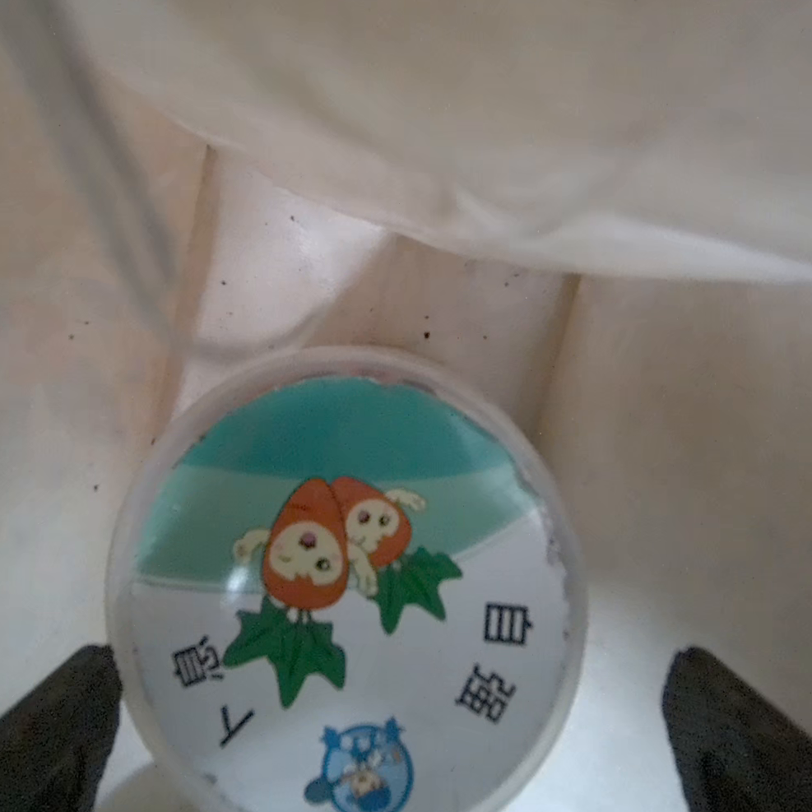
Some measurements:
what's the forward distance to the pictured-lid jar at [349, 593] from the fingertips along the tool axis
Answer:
0.7 centimetres
